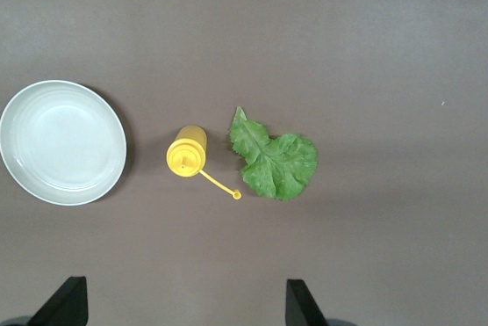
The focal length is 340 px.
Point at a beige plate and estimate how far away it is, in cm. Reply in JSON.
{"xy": [63, 142], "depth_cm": 54.3}
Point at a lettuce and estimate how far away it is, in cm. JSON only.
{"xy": [274, 157], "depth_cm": 53.7}
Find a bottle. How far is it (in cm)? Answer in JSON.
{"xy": [187, 152], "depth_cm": 39.7}
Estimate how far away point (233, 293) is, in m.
0.618
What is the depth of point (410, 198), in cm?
56.9
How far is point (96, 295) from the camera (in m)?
0.620
